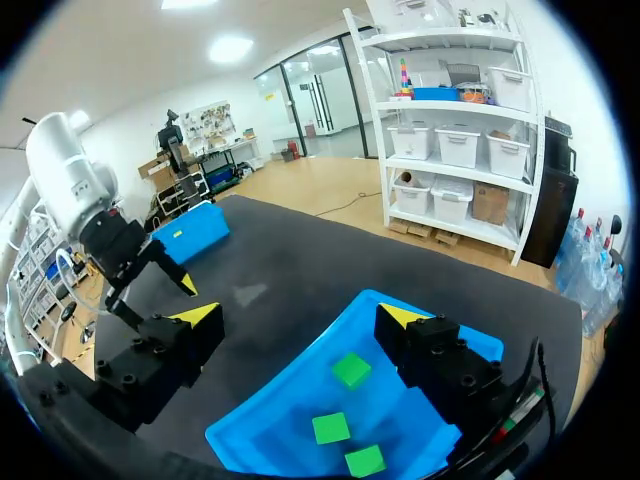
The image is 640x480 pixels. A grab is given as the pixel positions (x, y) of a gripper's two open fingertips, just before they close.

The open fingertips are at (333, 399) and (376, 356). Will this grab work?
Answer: Yes

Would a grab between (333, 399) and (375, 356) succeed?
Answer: Yes

